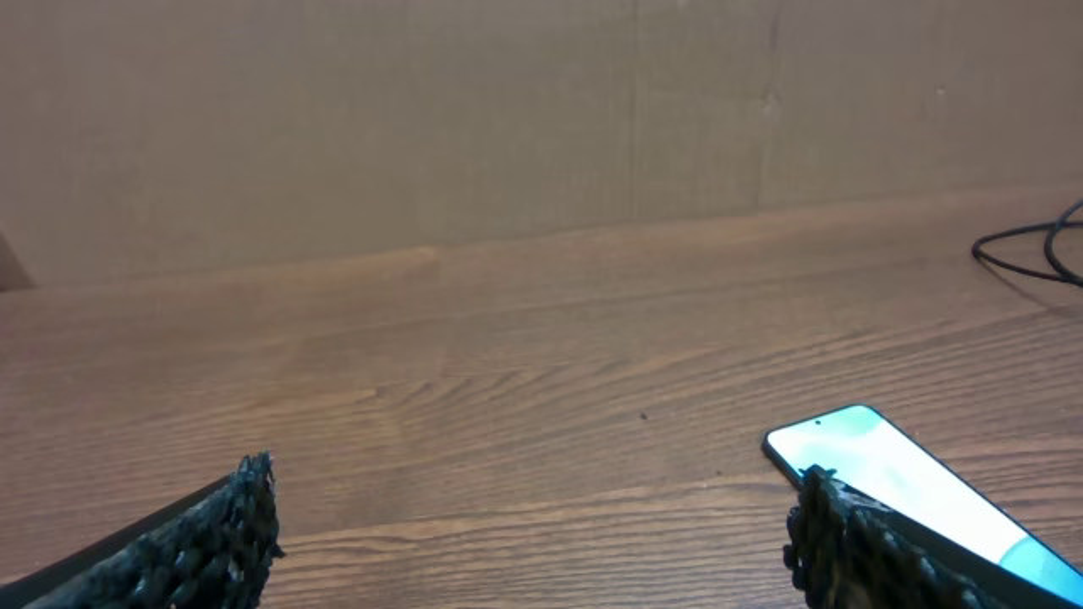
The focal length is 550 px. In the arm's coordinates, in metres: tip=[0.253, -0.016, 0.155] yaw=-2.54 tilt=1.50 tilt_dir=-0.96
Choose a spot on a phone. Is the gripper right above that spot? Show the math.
Phone: at (848, 440)
Going straight down, the gripper lands: below the picture
Offset right in the picture: about 0.163 m
Offset up in the picture: about 0.165 m
Picture right, in the arm's axes = (cos(yaw), sin(yaw)) = (cos(-2.54), sin(-2.54)) = (-0.824, -0.566)
Picture up, in the arm's axes = (-sin(yaw), cos(yaw)) = (0.566, -0.824)
Move = offset right * picture right + offset up * picture up = 0.163 * (-0.824, -0.566) + 0.165 * (0.566, -0.824) = (-0.041, -0.228) m
Target = tip + move = (0.253, -0.016) + (-0.041, -0.228) = (0.212, -0.244) m
Distance to move = sqrt((-0.041)^2 + (-0.228)^2) = 0.232 m
Lined up (within 0.02 m)? 0.232 >= 0.02, so no
